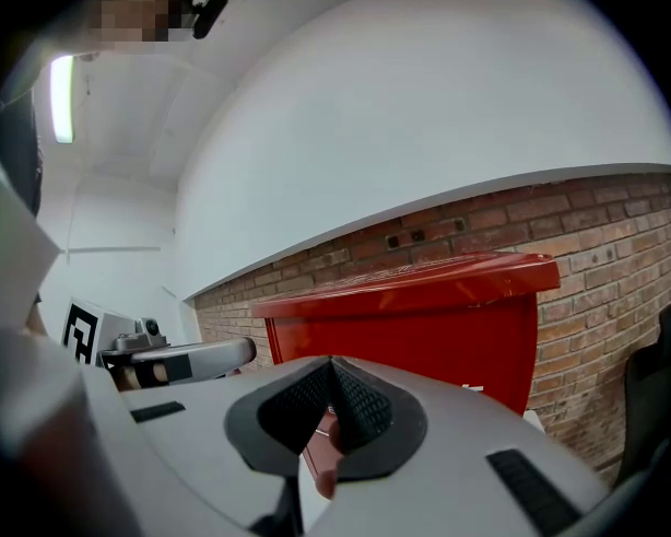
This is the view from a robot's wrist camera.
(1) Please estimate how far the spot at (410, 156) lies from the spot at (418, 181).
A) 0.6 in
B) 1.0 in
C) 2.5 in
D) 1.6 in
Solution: C
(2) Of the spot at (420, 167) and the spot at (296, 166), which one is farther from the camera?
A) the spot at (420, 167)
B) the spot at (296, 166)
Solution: B
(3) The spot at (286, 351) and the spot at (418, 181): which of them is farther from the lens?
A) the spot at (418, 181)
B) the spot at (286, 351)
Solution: A
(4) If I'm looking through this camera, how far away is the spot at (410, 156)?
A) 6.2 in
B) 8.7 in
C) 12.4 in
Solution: C
